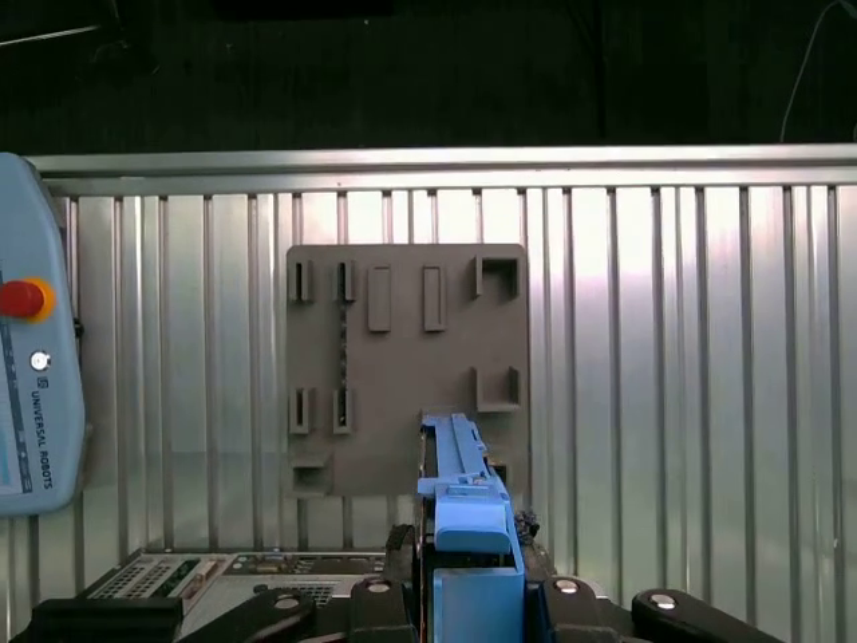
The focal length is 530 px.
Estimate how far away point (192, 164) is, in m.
0.461
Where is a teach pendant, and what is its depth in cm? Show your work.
Pixel: (28, 362)
Opposite edges: (42, 184), (42, 513)
Size in the image = 513 − 184 = 329 px
True size ≈ 26.9 cm
Depth = focal length × true size / size in the image = 530 × 26.9 / 329 = 43.3 cm
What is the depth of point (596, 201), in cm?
46.6
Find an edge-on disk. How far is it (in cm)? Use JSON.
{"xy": [462, 496], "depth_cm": 14.2}
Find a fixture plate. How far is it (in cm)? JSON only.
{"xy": [402, 362], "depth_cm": 45.4}
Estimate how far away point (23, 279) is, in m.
0.420
